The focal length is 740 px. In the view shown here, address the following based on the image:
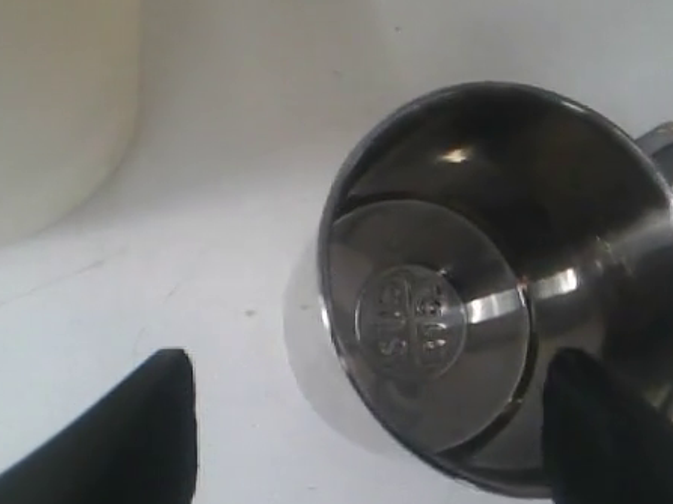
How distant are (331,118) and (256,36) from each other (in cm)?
3.6

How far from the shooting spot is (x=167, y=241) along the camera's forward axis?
21.6 centimetres

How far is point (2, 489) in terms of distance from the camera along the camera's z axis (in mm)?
80

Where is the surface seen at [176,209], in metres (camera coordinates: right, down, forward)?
(-0.047, -0.012, 0.218)

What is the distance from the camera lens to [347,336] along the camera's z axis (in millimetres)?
217

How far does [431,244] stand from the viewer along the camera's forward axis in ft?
0.74

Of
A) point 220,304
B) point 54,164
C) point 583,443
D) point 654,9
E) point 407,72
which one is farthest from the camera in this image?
point 654,9

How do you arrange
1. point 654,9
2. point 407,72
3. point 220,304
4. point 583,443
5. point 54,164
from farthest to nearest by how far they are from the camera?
1. point 654,9
2. point 407,72
3. point 220,304
4. point 54,164
5. point 583,443

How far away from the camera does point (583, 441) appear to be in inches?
3.97

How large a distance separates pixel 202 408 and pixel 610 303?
111 millimetres

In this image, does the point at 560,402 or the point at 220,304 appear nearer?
the point at 560,402

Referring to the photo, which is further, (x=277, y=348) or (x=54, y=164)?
(x=277, y=348)

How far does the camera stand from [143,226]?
8.47 inches

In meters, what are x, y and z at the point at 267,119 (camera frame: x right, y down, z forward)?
(-0.022, -0.041, 0.230)

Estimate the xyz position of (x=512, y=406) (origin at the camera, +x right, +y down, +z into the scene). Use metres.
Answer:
(0.052, 0.045, 0.220)

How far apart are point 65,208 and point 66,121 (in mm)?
67

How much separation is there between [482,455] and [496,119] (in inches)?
3.81

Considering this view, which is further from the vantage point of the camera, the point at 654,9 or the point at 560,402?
the point at 654,9

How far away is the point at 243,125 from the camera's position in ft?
0.75

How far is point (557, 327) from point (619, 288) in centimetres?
3.2

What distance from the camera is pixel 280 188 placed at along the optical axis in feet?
0.74

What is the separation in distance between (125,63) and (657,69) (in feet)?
0.65

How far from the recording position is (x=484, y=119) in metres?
0.17
